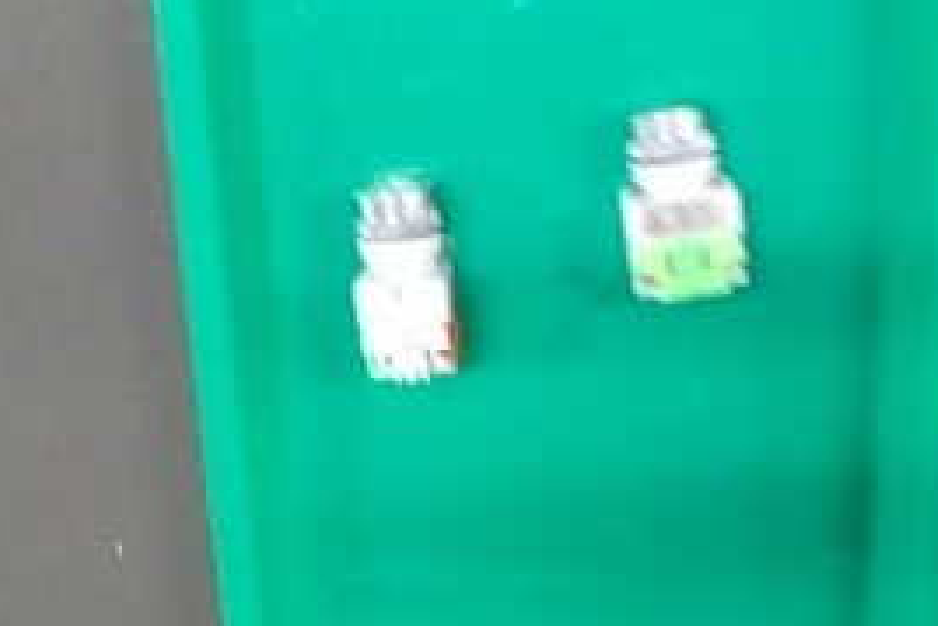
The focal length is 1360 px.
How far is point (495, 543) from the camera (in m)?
0.510
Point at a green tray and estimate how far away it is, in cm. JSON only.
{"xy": [558, 554], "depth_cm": 51.0}
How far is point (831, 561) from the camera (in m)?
0.507
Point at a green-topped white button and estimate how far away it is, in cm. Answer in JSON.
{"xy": [680, 208], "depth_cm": 44.1}
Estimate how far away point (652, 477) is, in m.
0.499
